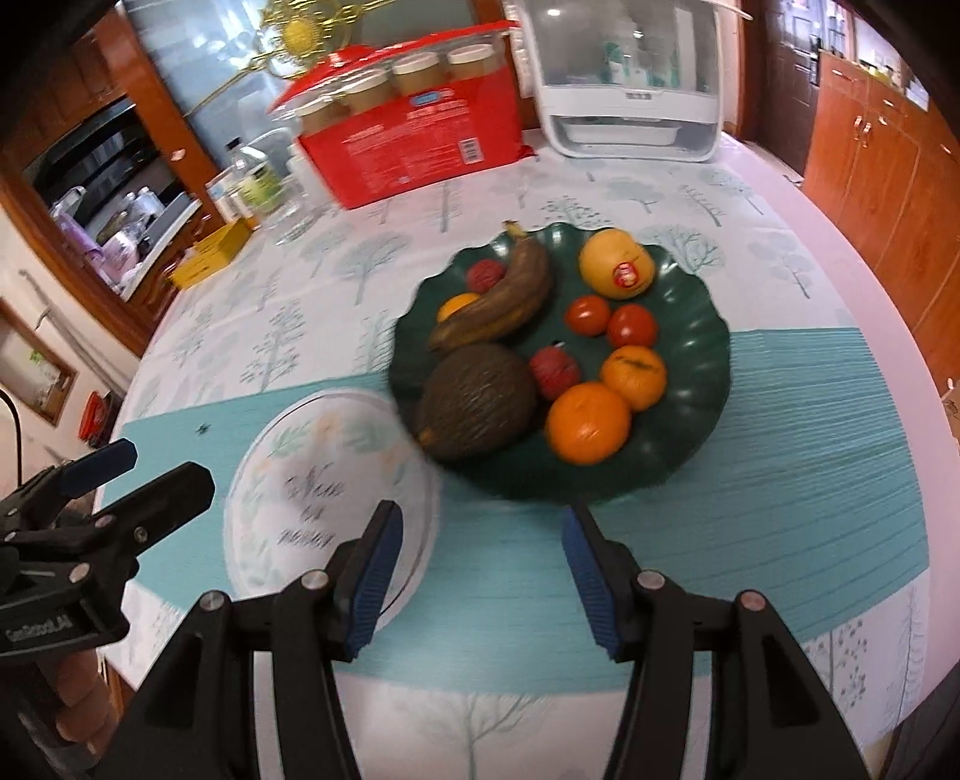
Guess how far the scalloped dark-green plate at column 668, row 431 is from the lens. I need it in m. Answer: 0.192 m.
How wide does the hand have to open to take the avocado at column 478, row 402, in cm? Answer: 6.7 cm.
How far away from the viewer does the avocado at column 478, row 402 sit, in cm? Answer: 18.8 cm.
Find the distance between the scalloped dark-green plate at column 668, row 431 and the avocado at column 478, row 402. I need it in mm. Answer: 110 mm.
